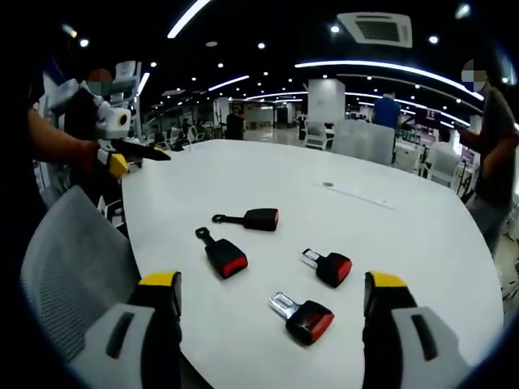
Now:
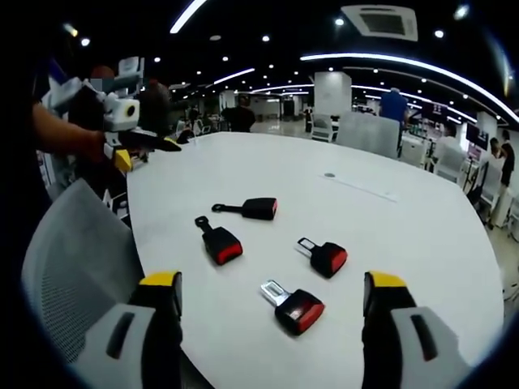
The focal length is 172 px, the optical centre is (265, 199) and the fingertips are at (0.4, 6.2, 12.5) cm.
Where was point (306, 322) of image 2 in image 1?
[317, 333]
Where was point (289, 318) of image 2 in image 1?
[301, 330]
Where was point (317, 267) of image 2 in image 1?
[323, 278]
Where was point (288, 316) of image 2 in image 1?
[300, 327]
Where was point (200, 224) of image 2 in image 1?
[201, 236]
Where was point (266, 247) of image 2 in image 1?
[270, 259]
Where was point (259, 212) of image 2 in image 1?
[261, 223]
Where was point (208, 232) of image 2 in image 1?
[211, 244]
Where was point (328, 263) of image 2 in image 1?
[334, 273]
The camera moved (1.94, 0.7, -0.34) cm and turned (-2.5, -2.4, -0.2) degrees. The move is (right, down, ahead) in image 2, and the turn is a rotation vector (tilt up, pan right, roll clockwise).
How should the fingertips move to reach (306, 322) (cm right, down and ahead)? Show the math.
Same point in image 1: (317, 333)
Lens distortion: too large to triangulate
Depth ≈ 15.3 cm
Right of the camera ≈ 4.6 cm
Down from the camera ≈ 14.0 cm
Offset = (right, down, depth) − fingertips = (4.6, 14.0, 15.3) − (0.4, 6.2, 12.5) = (4.2, 7.8, 2.8) cm
Between the fingers? no
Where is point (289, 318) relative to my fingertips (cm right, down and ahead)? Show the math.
Same point in image 1: (301, 330)
Lens distortion: too large to triangulate
Depth ≈ 15.9 cm
Right of the camera ≈ 2.7 cm
Down from the camera ≈ 13.6 cm
Offset = (right, down, depth) − fingertips = (2.7, 13.6, 15.9) − (0.4, 6.2, 12.5) = (2.3, 7.4, 3.4) cm
Between the fingers? no
